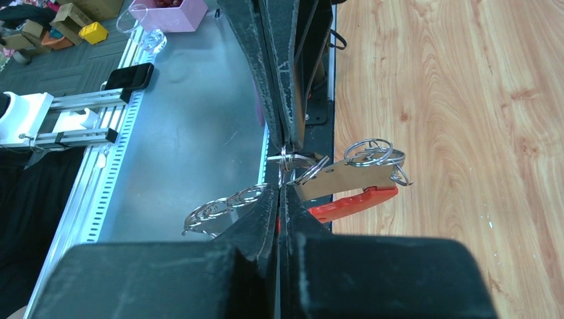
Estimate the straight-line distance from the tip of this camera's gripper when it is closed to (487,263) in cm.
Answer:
36.6

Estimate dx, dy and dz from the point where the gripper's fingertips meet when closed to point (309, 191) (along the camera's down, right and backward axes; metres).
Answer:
(-0.001, 0.022, -0.001)

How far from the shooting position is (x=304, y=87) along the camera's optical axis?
0.464ft

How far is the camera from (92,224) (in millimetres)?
594

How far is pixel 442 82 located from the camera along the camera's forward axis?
1.561 feet

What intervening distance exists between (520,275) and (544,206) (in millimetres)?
96

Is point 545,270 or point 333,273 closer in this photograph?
point 333,273

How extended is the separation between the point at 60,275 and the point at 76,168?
838mm

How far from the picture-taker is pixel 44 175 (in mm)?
801

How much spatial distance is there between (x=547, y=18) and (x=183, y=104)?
68.3 cm

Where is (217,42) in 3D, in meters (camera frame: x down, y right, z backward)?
(-0.279, -0.150, -0.690)

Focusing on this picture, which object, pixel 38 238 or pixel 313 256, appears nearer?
pixel 313 256

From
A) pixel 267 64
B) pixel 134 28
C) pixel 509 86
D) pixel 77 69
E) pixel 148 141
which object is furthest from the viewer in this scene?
pixel 77 69

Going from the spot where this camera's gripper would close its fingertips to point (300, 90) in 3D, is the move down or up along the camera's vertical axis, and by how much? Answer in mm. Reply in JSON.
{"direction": "up", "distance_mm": 48}

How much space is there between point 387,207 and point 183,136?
1.388 ft

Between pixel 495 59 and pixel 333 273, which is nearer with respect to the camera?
pixel 333 273

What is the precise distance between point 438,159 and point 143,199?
1.782 ft

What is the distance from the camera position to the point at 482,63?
18.33 inches

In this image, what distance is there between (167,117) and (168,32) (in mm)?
274

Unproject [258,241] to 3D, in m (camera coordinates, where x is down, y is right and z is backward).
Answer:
(0.023, -0.006, -0.077)

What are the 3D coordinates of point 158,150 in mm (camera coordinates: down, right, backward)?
(-16, -260, -614)

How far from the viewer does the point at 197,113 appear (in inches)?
24.38

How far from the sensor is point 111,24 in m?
2.55

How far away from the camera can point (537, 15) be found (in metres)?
0.47

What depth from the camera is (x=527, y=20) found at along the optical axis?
47.0 cm

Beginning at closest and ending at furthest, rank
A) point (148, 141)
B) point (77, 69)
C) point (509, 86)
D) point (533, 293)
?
point (533, 293)
point (509, 86)
point (148, 141)
point (77, 69)

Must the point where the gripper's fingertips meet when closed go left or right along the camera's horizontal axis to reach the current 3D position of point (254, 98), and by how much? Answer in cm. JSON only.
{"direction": "left", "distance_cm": 4.5}
